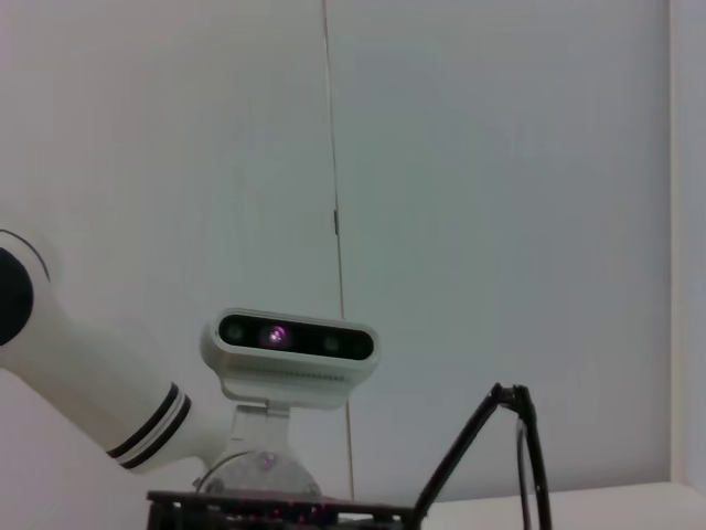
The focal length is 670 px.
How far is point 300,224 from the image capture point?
81.3 cm

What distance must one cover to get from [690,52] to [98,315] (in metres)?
0.760

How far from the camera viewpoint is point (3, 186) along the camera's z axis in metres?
0.764

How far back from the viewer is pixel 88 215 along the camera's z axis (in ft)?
2.570

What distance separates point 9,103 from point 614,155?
71.9cm

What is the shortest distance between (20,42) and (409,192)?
47.5 cm

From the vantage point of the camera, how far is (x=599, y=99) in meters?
0.829

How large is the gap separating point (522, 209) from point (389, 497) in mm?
404

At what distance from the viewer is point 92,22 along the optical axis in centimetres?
76.1

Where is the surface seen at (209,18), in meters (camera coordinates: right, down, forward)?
(-0.174, -0.285, 0.773)

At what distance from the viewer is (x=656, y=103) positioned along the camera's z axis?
836 millimetres

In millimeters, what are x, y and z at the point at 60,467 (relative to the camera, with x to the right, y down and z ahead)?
(-357, 239, 802)

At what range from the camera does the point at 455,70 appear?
0.809m

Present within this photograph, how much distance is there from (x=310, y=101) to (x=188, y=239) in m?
0.220

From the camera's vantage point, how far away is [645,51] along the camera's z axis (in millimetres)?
828

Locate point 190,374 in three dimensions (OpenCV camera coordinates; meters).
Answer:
(-0.208, 0.132, 0.819)

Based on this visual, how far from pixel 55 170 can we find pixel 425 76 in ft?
1.460

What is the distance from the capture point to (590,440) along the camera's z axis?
878 mm
